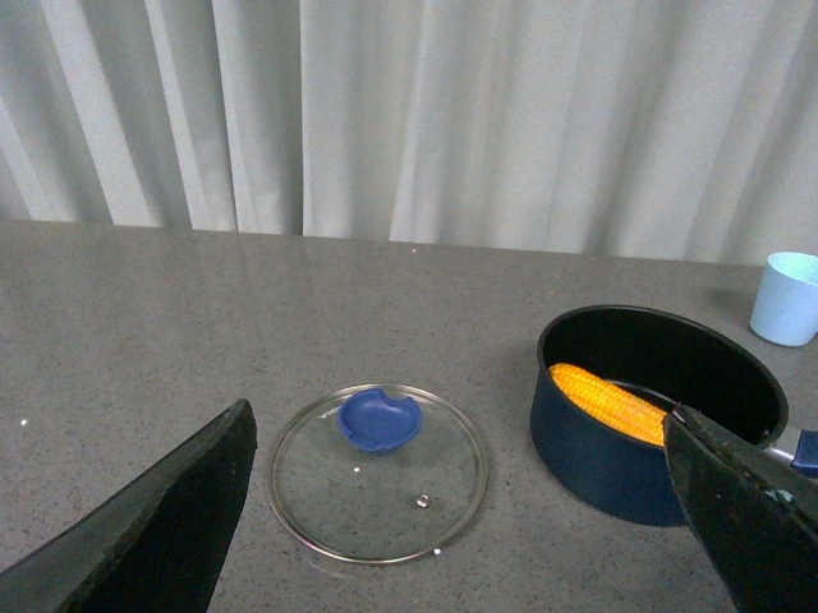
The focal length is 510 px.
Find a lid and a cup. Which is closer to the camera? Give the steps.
Lid: at (387, 505), depth ≈ 36.5 cm
Cup: at (785, 312), depth ≈ 52.8 cm
Comparison: 36.5 < 52.8
Closer: lid
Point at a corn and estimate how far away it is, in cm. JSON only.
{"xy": [611, 405], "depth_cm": 38.4}
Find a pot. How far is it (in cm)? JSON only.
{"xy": [666, 358], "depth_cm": 44.5}
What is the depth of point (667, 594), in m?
0.314
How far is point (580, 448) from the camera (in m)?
0.350
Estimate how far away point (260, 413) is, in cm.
44.3
